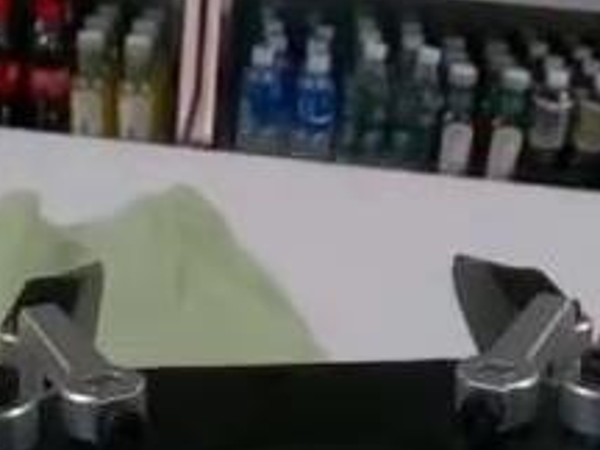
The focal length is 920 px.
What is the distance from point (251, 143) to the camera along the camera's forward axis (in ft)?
4.53

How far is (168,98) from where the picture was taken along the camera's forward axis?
1395 mm

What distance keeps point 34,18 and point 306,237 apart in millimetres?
1026

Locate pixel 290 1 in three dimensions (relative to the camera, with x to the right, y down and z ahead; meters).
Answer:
(-0.017, -0.375, 1.517)

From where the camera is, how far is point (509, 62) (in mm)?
1414

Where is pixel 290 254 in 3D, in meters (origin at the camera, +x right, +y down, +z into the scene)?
(-0.005, 0.013, 0.438)

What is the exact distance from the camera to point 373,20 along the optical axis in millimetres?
1470

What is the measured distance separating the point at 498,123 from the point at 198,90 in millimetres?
456

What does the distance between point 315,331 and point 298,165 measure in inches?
6.05

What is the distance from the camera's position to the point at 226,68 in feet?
4.18

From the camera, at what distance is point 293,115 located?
1375 millimetres

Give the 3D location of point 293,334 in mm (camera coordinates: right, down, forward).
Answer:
(-3, 44, 384)

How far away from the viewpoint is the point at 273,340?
0.38 metres

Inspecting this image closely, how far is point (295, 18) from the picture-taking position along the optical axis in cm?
151.3

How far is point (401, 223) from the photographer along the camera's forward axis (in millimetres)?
475
